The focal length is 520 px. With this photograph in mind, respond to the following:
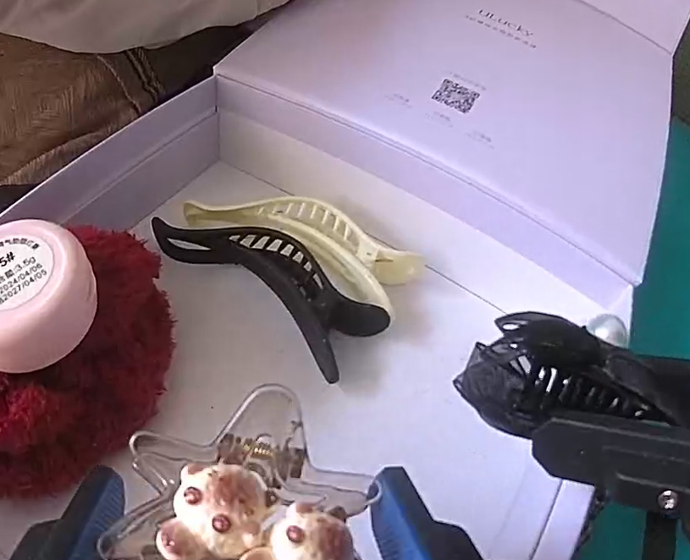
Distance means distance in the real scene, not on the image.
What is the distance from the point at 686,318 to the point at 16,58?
1.397ft

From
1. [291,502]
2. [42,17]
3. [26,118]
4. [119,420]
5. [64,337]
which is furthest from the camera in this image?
[26,118]

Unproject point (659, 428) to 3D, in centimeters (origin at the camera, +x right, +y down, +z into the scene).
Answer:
(7.4, 3.1, 10.1)

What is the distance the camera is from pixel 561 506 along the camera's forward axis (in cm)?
15.2

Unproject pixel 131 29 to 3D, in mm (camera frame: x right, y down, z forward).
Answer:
(-98, -127, 220)

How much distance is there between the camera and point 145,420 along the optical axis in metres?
0.173

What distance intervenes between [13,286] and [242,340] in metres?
0.100

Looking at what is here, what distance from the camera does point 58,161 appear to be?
24.2cm

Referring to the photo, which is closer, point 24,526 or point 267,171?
point 24,526

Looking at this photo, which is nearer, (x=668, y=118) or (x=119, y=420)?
(x=119, y=420)

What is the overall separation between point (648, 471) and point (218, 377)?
0.157 meters

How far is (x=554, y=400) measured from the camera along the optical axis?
0.397ft

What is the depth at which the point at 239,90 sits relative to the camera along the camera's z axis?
0.246 m

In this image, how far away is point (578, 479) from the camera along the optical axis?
114 millimetres

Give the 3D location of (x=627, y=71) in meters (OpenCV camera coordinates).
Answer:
(0.182, -0.132, 0.275)

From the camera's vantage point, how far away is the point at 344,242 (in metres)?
0.234

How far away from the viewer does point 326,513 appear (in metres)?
0.091

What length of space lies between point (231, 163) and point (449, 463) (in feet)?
0.627

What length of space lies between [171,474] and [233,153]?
0.210 m

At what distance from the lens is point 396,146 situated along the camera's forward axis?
0.226 m

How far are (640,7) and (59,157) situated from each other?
391 millimetres

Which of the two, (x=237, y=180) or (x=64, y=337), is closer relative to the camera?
(x=64, y=337)

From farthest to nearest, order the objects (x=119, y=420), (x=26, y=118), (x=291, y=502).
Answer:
1. (x=26, y=118)
2. (x=119, y=420)
3. (x=291, y=502)
